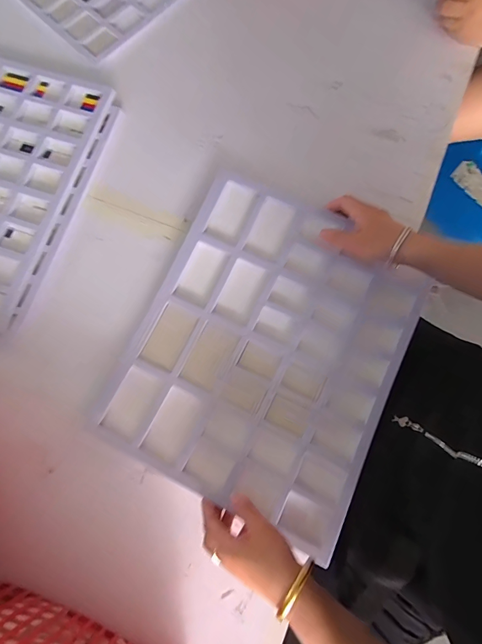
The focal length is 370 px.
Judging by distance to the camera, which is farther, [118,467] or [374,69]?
[374,69]

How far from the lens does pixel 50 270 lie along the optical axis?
55.6cm

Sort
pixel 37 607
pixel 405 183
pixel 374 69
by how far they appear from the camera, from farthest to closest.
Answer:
pixel 374 69 > pixel 405 183 > pixel 37 607

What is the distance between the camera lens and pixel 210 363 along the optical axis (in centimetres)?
51.1

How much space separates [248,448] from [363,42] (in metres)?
0.700

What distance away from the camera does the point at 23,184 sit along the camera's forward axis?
573 millimetres

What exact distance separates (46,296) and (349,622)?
0.544 m

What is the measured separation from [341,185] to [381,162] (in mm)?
71

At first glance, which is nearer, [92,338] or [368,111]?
[92,338]

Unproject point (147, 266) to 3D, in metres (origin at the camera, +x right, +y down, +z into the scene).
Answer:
(-0.145, -0.086, 0.570)

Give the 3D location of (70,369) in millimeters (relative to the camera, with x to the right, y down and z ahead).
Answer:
(-241, 68, 520)

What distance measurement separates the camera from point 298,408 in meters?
0.486

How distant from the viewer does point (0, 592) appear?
1.416 ft

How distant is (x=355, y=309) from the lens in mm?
514

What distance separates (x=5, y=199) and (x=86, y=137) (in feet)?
0.528

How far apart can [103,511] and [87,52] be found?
73.5 centimetres

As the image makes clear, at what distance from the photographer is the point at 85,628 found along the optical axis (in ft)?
1.408

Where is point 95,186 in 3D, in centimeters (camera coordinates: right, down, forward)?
(-23.2, -21.6, 58.4)

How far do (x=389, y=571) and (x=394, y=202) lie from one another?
0.486 m

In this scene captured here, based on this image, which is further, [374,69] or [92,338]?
[374,69]

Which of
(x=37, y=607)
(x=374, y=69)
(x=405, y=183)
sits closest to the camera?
(x=37, y=607)

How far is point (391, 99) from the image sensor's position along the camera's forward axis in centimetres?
60.8

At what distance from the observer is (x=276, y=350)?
508 millimetres
